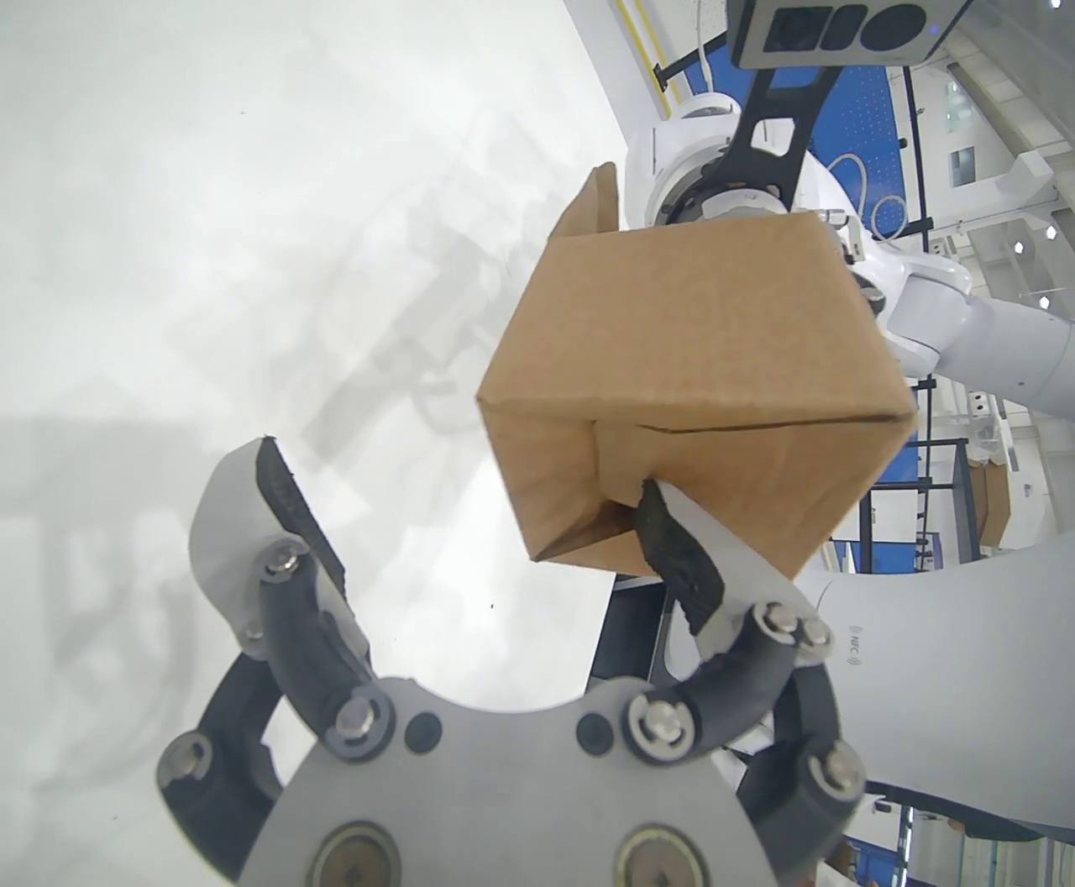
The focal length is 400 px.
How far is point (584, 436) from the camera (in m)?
0.098
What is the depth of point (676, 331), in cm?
8.6
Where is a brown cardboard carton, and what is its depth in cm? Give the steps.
Pixel: (697, 336)
Endpoints: (482, 416), (907, 387)
Span in the image = √((907 - 482)² + (416 - 387)²) = 426 px
Physical span ≈ 8.2 cm
Distance from the camera = focal length × physical span / span in the image = 400 × 8.2 / 426 = 7.7 cm
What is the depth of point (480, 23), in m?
0.316
